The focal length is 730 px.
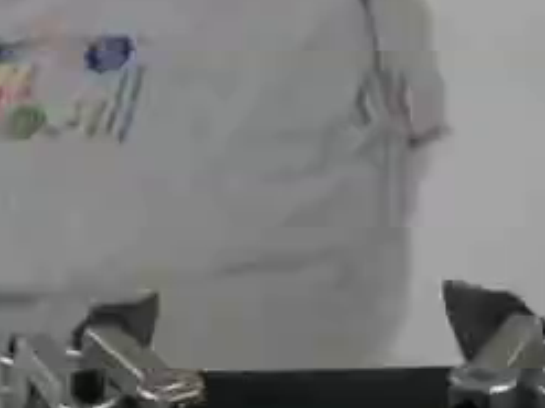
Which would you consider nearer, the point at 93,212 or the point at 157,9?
the point at 93,212

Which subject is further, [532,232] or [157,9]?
[157,9]

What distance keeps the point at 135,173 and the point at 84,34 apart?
19.9 cm

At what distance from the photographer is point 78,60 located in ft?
1.639

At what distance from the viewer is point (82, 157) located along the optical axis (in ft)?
1.320

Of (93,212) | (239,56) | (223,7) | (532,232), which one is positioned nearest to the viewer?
(532,232)

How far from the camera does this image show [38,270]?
33.2 centimetres

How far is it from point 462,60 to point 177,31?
0.671 ft

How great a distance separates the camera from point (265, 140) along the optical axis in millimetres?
398

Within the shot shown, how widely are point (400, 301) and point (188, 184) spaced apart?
130 millimetres

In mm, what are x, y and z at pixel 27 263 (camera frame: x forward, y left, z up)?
(337, 111, -27)

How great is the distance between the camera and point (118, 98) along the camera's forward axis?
45.3cm

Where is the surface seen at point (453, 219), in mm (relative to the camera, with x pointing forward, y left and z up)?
(334, -83, -7)

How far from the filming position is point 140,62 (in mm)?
489

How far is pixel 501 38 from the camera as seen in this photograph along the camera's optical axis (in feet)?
1.529

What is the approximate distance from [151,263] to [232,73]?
173mm

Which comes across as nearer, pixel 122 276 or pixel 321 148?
pixel 122 276

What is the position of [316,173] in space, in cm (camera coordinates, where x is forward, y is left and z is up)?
(37.0, -2.2, 1.6)

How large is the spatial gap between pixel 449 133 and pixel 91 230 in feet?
0.626

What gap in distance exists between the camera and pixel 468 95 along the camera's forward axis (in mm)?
416

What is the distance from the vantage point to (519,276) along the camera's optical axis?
303 millimetres

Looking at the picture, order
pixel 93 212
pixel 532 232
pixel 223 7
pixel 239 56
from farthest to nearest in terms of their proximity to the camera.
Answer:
1. pixel 223 7
2. pixel 239 56
3. pixel 93 212
4. pixel 532 232

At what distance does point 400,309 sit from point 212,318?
76 millimetres
